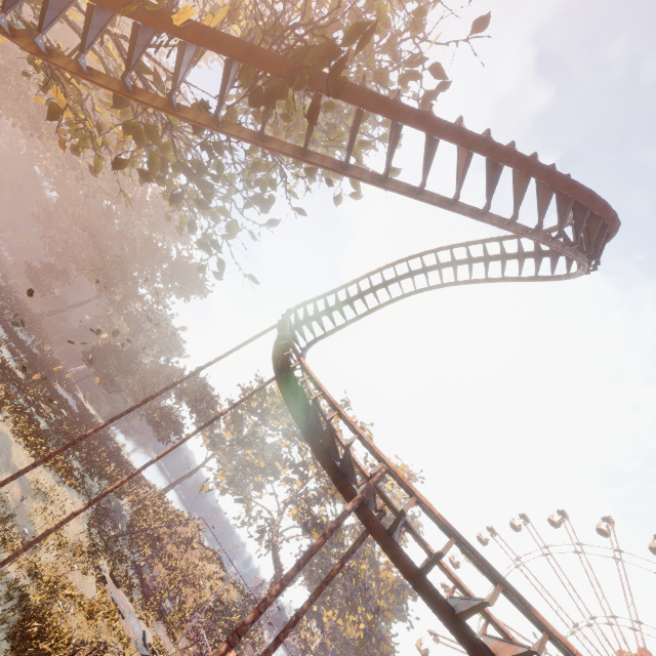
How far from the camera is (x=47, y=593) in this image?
41.4ft

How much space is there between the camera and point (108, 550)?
23.6 m

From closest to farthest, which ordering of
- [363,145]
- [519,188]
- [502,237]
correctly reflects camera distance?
[519,188] < [363,145] < [502,237]

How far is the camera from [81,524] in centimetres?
1922

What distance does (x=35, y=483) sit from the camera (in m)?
17.2

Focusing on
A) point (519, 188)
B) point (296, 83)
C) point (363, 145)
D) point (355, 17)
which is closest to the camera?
point (296, 83)

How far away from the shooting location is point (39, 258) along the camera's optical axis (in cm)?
6669

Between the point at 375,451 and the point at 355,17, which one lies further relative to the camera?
the point at 355,17

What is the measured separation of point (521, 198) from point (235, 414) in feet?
192

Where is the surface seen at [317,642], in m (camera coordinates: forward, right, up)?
(59.09, -1.94, -56.60)

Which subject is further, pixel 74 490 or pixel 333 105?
pixel 74 490

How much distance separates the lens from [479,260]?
18234 millimetres

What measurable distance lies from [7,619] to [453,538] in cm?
1293

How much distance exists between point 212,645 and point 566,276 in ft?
139

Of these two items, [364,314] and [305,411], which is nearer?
[305,411]

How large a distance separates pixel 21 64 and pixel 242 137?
4960cm

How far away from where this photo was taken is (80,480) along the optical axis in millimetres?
24000

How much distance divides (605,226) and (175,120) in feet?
45.0

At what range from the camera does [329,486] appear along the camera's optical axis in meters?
43.2

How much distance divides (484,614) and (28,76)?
22056mm

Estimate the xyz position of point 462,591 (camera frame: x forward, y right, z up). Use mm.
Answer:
(7512, 3087, -6045)

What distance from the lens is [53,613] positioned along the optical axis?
1201 cm

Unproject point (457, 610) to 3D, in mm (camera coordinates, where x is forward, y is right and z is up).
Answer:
(6418, 2537, -5525)
